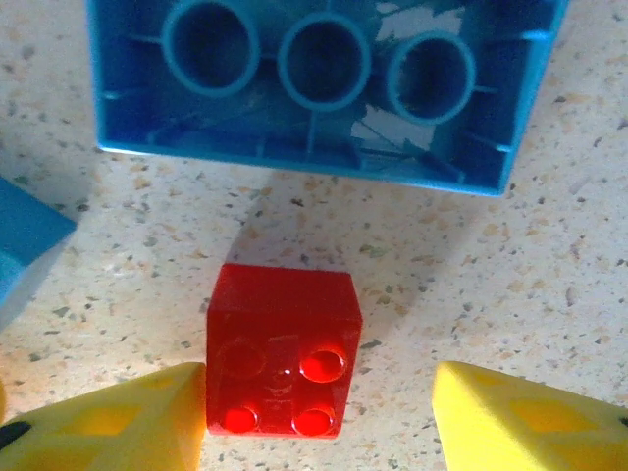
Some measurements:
how far between the red lego near column 283, row 349 and the tabletop near column 549, row 295 -> About 2.9 inches
With the gripper opened to 0.6 inches, will the red lego near column 283, row 349 fit between the fingers? -> No
